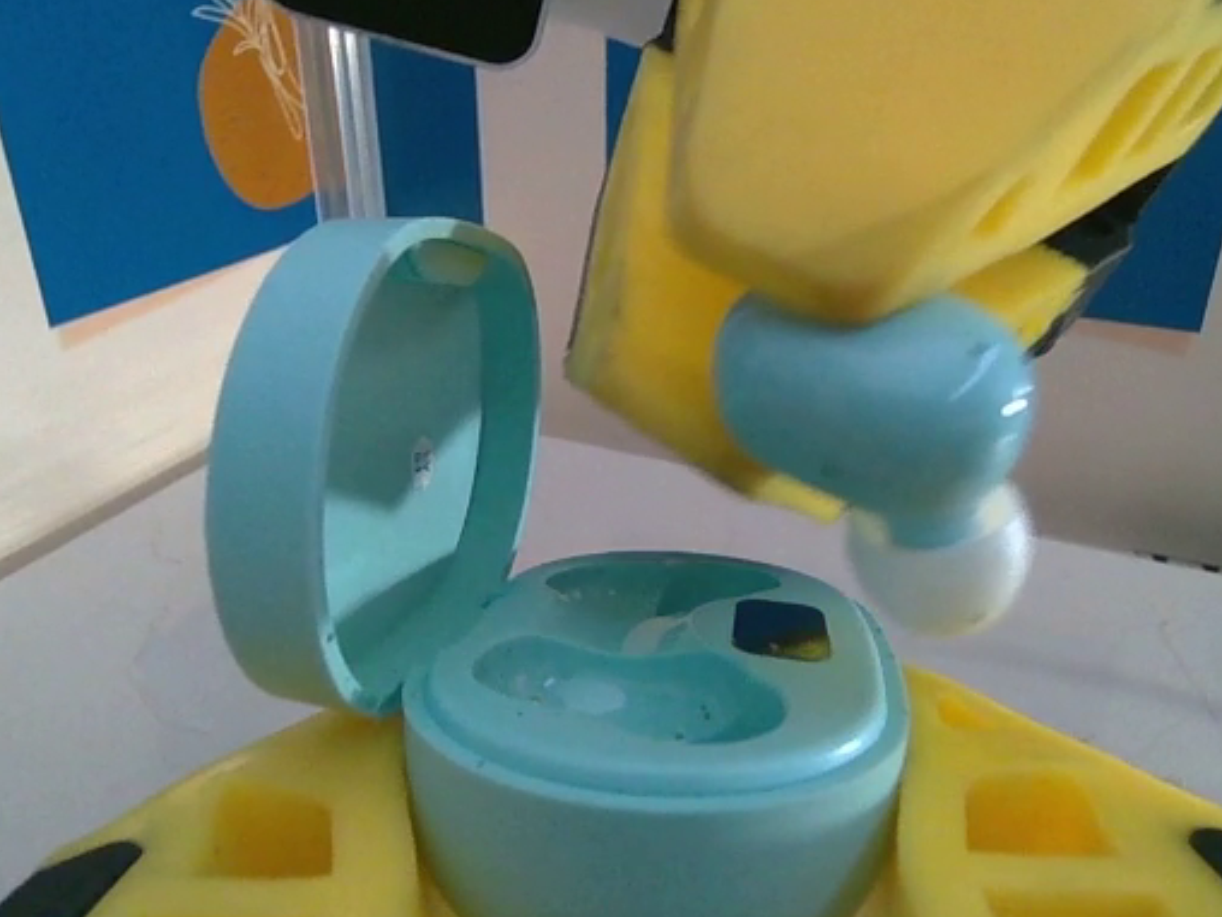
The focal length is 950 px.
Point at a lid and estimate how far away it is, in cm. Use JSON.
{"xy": [371, 451], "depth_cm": 8.3}
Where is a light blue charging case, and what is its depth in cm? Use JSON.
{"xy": [585, 756], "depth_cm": 5.9}
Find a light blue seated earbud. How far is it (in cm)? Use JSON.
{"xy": [900, 415], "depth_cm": 5.7}
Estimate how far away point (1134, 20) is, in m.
0.055
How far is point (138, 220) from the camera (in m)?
0.631
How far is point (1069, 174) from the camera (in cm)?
6.8
